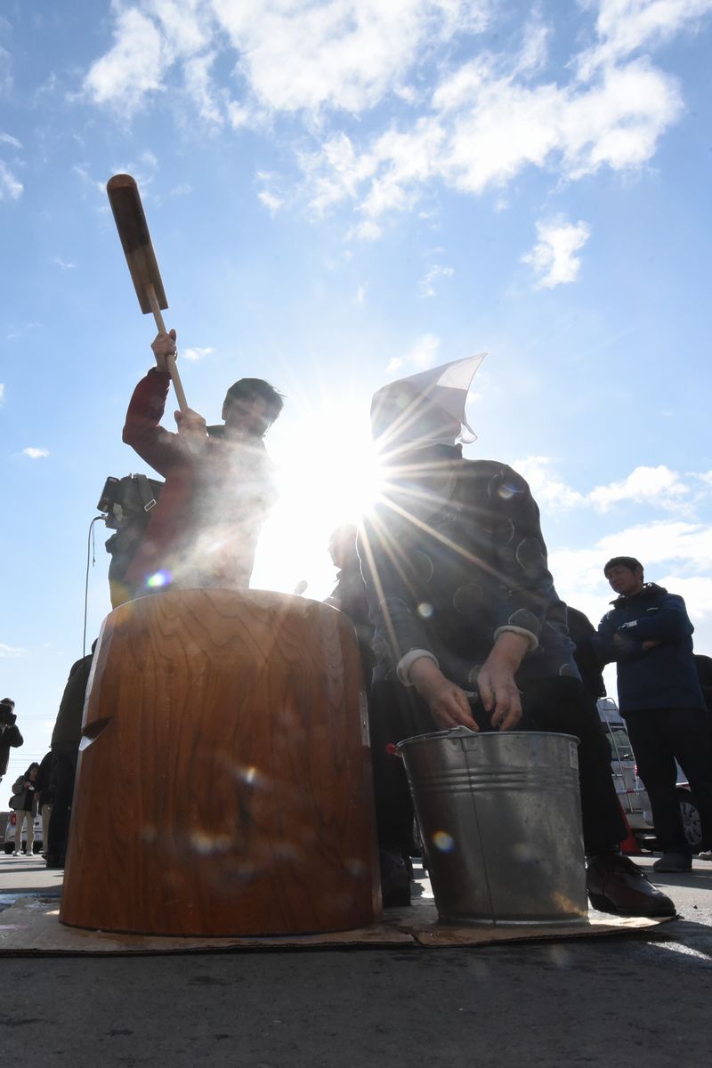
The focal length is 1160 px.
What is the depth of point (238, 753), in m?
2.053
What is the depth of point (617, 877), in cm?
229.6
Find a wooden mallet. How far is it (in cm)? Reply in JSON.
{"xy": [141, 260], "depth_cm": 325.8}
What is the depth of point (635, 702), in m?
4.068
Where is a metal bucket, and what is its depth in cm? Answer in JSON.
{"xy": [501, 823], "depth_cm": 208.4}
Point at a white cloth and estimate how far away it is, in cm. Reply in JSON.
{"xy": [426, 406], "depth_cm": 273.3}
